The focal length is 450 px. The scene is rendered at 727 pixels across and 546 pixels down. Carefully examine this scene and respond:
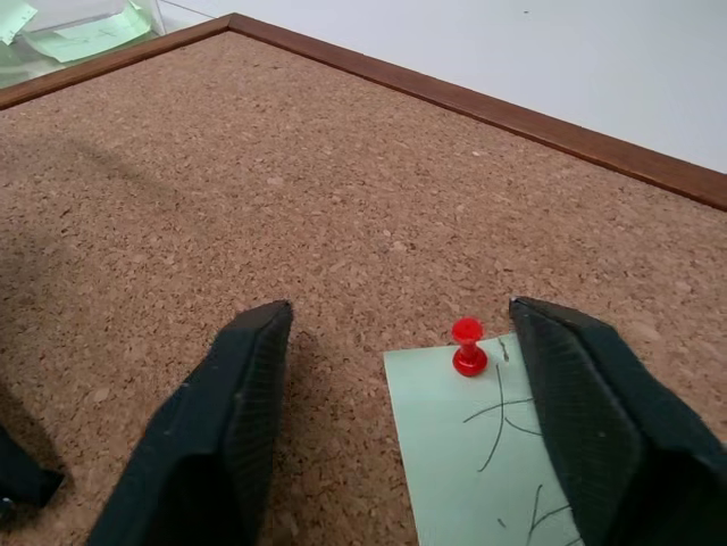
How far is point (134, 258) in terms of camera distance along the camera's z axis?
13.0 centimetres

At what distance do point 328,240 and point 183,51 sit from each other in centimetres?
17.9

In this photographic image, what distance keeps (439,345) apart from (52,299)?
0.340 feet

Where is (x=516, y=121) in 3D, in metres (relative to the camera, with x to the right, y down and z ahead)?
(0.062, -0.060, 0.174)

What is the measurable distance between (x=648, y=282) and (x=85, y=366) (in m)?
0.143

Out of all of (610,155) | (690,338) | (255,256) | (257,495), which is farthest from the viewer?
(610,155)

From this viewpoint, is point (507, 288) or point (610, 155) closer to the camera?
point (507, 288)

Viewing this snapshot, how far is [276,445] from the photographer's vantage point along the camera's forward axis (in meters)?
0.090

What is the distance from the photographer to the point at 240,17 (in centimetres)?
26.8

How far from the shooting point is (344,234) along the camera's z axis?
13.4 centimetres

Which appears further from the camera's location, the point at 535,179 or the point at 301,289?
the point at 535,179

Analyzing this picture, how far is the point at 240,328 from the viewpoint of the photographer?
0.287 ft

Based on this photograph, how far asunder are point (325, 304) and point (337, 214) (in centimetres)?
3.6

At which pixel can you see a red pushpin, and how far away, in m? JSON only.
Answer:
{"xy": [466, 345], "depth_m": 0.098}

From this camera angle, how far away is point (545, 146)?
0.540 feet

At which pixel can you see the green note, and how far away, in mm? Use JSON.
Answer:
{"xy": [501, 455], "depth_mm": 87}

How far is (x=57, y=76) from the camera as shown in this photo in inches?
8.64

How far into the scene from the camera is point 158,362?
0.106 metres

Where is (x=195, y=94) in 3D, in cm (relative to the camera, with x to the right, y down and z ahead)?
(-7.4, -8.2, 20.4)
